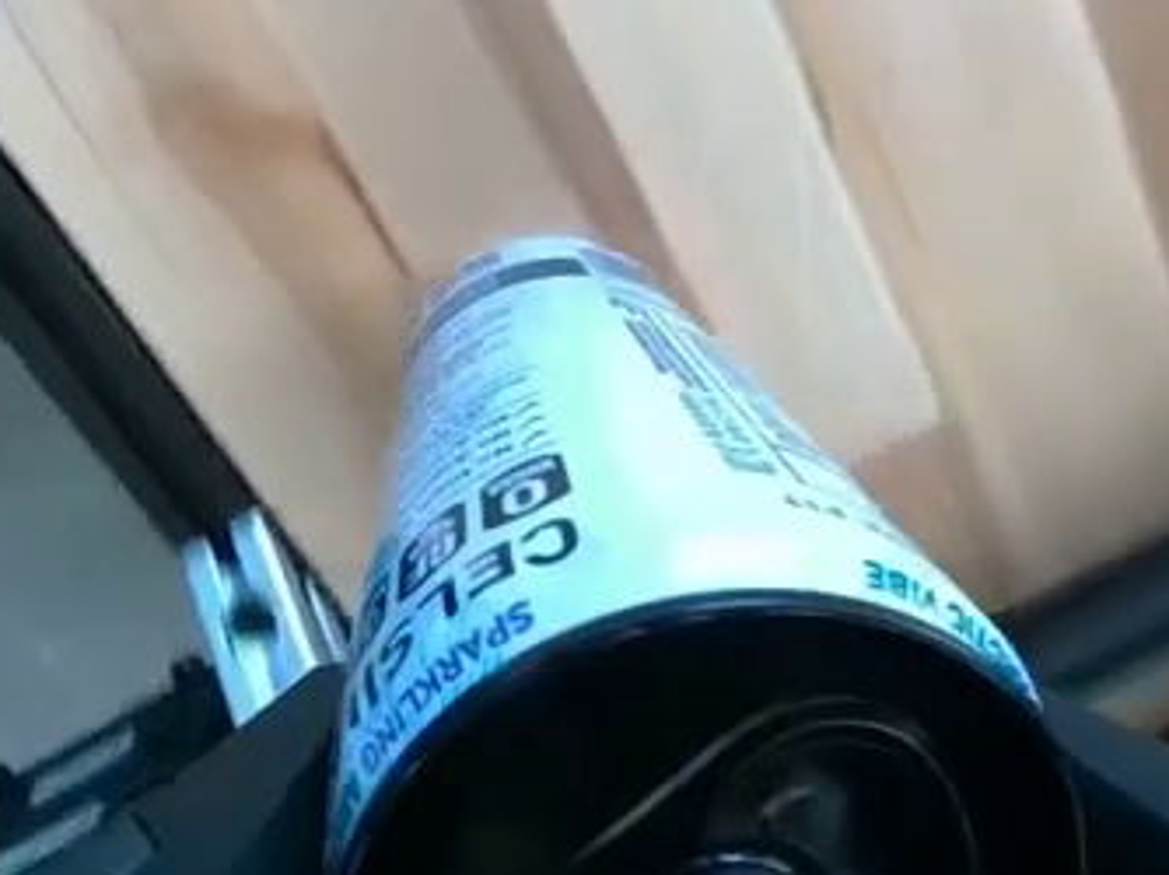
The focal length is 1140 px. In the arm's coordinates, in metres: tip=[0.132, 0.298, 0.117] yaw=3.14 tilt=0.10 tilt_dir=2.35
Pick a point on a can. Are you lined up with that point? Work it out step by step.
Can: pixel (701, 817)
Spot straight below the gripper: (698, 713)
Offset right in the picture ≈ -0.005 m
Offset up in the picture ≈ 0.013 m (measured parallel to the ground, though from here the point appears below the landing spot)
Picture right, in the arm's axes = (cos(yaw), sin(yaw)) = (cos(3.14), sin(3.14)) = (-1.000, 0.002)
Picture up, in the arm's axes = (-sin(yaw), cos(yaw)) = (-0.002, -1.000)
Move = offset right × picture right + offset up × picture up = -0.005 × (-1.000, 0.002) + 0.013 × (-0.002, -1.000) = (0.005, -0.013) m
Target = tip + move = (0.132, 0.298) + (0.005, -0.013) = (0.137, 0.285) m
Length of the move = √(0.005² + (-0.013)²) = 0.014 m
Lined up (within 0.02 m)? 0.014 < 0.02, so yes
